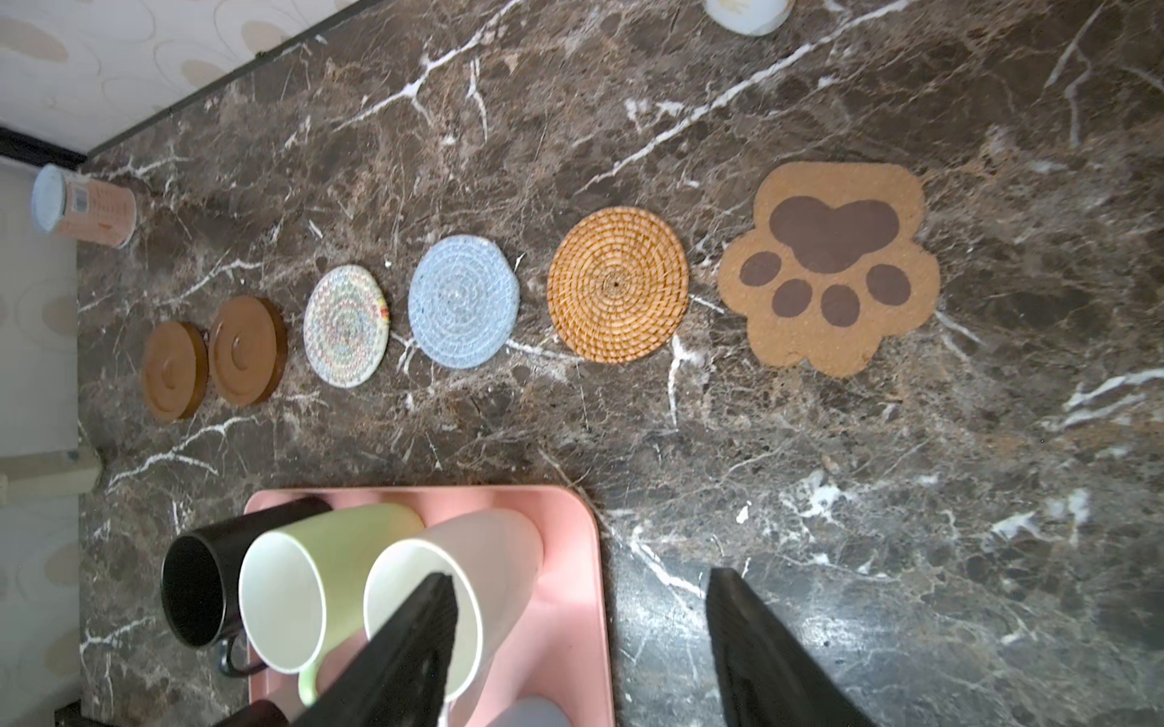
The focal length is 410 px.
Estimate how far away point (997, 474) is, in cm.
22.2
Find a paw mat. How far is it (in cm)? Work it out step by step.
Location: (828, 265)
Edge pixels: (827, 373), (831, 163)
Size in the image = sqrt((831 - 827)**2 + (373 - 163)**2) = 210 px
True size ~ 12.0 cm
Depth = focal length * true size / size in the image = 410 * 12.0 / 210 = 23.4 cm
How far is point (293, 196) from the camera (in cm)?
42.5
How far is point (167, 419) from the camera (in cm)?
47.2
